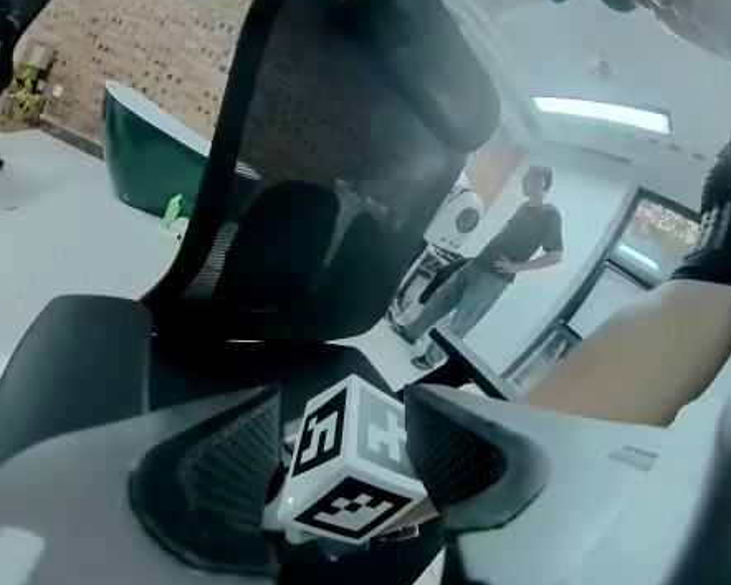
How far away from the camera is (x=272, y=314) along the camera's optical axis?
43.2 centimetres

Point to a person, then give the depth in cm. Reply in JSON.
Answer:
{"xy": [511, 247], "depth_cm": 170.2}

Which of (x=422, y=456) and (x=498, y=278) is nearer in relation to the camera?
(x=422, y=456)

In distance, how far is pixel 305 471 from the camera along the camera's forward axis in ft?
0.45

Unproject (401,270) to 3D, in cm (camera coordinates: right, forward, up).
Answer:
(7.8, 54.6, 4.9)

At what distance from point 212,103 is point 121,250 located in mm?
1351

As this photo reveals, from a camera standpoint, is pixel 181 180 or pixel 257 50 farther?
pixel 181 180

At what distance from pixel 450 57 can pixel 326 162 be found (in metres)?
0.29

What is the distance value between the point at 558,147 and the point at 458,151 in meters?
3.14

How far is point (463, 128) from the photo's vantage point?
39.5 centimetres

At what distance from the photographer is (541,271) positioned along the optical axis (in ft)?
7.38

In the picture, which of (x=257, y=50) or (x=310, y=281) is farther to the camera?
(x=310, y=281)

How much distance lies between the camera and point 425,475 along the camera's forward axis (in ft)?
0.28

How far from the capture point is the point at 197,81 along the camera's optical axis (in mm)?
1261

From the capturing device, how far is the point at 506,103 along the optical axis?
2.13 metres

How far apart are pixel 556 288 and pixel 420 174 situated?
94.84 inches

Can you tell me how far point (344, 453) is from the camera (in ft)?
0.42

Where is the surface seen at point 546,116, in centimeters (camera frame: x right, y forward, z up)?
(203.9, 205.9, 187.2)
